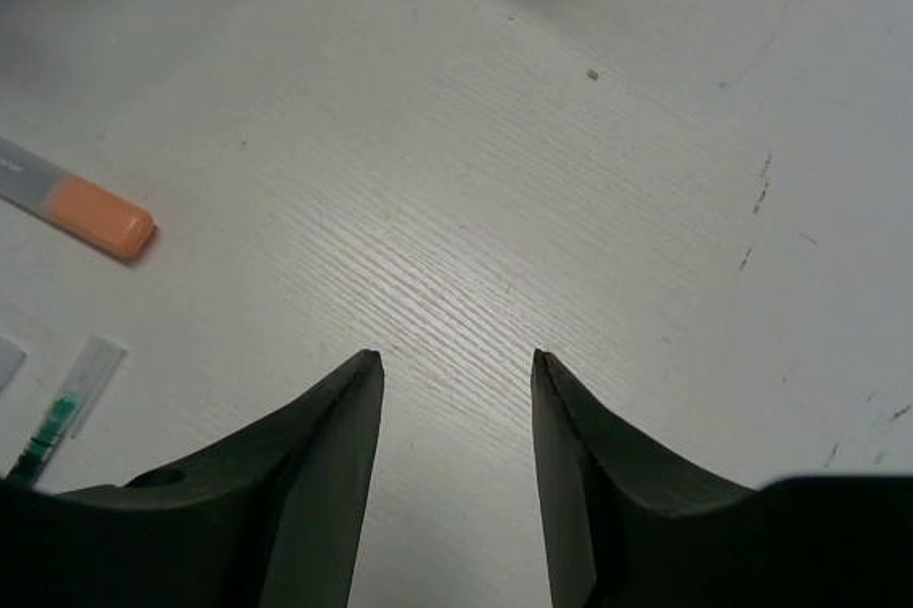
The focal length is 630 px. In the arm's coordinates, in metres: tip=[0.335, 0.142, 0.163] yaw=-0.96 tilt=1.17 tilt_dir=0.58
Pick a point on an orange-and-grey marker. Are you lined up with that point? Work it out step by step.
Orange-and-grey marker: pixel (20, 176)
Where the gripper would land, going straight down: (443, 423)
Offset right in the image: about -0.198 m
Offset up in the image: about 0.107 m
Image right, in the arm's axes = (cos(yaw), sin(yaw)) = (cos(-0.96), sin(-0.96)) = (0.574, -0.819)
Image up, in the arm's axes = (-sin(yaw), cos(yaw)) = (0.819, 0.574)
Move = offset right * image right + offset up * image up = -0.198 * (0.574, -0.819) + 0.107 * (0.819, 0.574) = (-0.026, 0.224) m
New position = tip + move = (0.335, 0.142) + (-0.026, 0.224) = (0.309, 0.366) m
Distance to move = sqrt((-0.026)^2 + 0.224^2) = 0.226 m
Lined up (within 0.02 m)? 0.226 >= 0.02, so no
